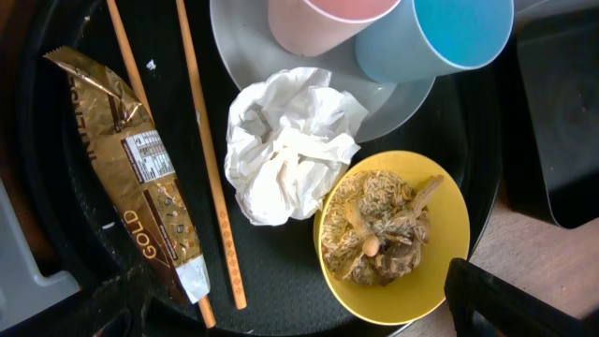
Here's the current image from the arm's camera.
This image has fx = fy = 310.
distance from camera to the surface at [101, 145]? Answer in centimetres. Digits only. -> 18.0
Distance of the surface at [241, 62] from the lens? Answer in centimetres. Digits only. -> 21.6
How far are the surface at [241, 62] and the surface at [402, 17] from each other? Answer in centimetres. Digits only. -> 11.0
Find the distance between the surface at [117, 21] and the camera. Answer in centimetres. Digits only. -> 19.8
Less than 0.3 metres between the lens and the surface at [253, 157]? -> Yes
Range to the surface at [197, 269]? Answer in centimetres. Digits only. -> 18.8
